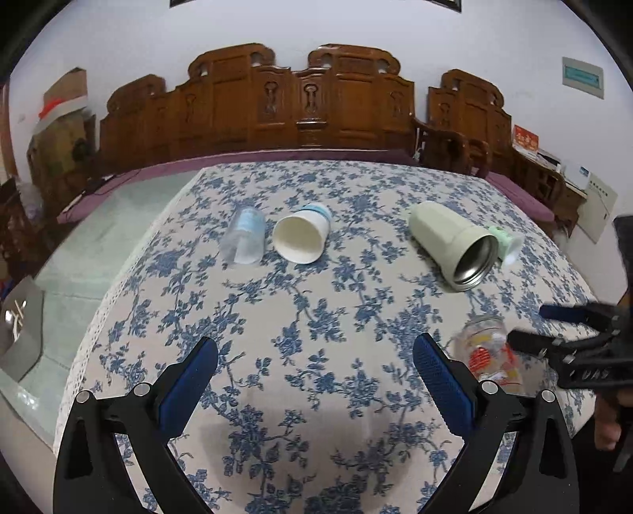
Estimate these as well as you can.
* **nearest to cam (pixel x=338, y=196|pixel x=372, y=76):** pixel x=338, y=196
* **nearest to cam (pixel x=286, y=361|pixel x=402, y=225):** pixel x=286, y=361
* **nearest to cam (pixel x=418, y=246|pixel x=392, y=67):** pixel x=418, y=246
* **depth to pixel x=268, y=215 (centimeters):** 42.8
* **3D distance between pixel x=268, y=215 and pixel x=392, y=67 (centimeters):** 129.9
